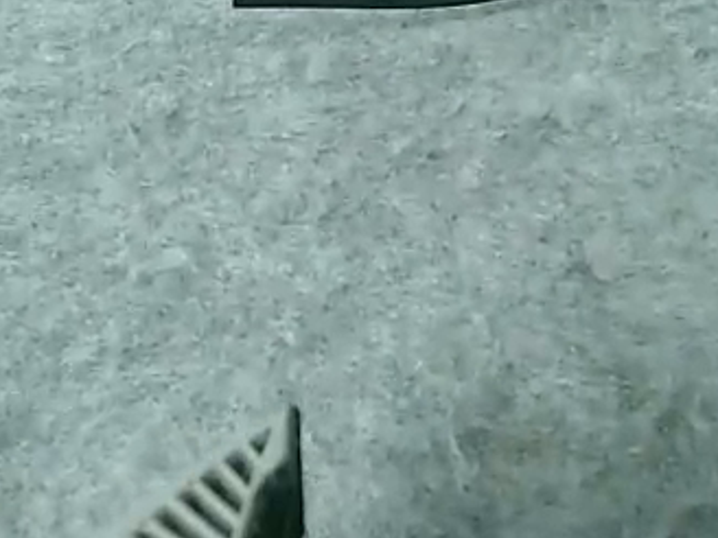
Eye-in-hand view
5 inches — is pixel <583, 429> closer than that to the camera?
no
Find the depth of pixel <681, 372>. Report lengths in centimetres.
18.5 centimetres from the camera.
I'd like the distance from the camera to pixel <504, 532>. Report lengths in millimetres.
Close to 174 millimetres.
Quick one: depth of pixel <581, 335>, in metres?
0.187 metres, roughly.
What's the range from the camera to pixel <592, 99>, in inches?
Roughly 7.9 inches.
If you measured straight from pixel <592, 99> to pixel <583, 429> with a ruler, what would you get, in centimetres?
Best guess: 6.7 centimetres.
